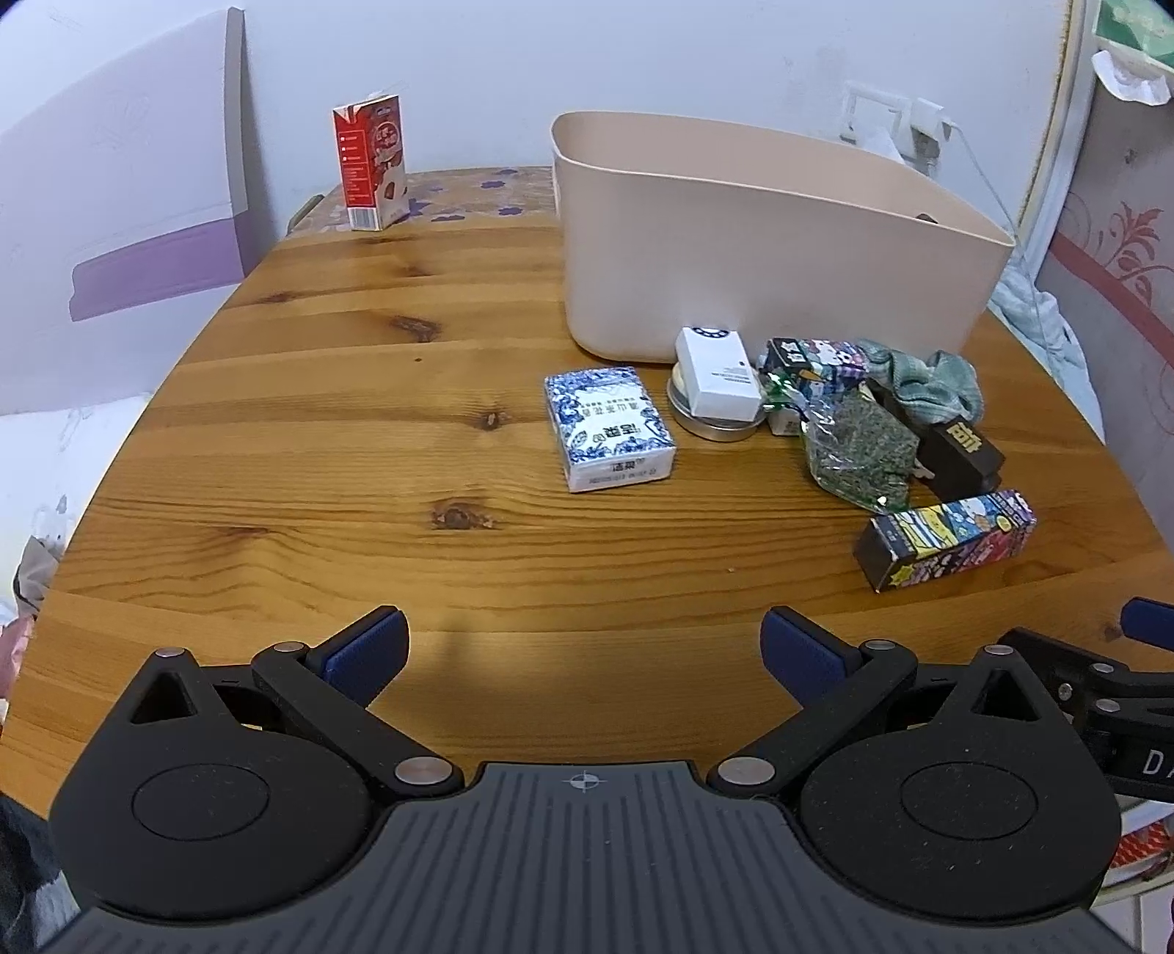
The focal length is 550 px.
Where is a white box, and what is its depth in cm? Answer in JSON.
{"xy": [720, 373], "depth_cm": 25.0}
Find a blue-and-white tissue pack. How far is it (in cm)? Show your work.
Pixel: (609, 429)
Edge pixels: (558, 440), (659, 414)
Span in pixels = √((659 - 558)² + (440 - 414)²) = 104 px
Physical span ≈ 4.9 cm
Distance from the camera = focal length · physical span / span in pixels = 550 · 4.9 / 104 = 25.9 cm
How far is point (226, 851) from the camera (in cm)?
3.9
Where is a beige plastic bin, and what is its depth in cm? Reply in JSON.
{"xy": [762, 241], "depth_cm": 23.5}
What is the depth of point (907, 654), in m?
0.086
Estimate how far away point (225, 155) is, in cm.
46.6
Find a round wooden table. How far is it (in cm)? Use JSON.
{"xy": [367, 439], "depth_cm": 26.5}
